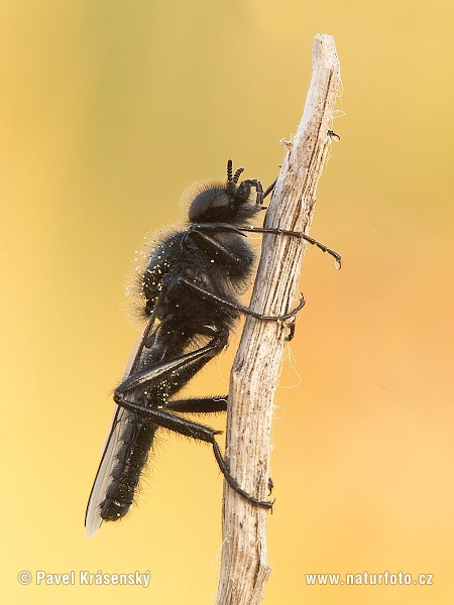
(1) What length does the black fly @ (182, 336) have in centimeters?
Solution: In real life, the black fly @ (182, 336) is about 1.2 centimeters long.
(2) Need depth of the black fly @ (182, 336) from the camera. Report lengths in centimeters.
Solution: The black fly @ (182, 336) appears at a camera distance of 3.2 centimeters.
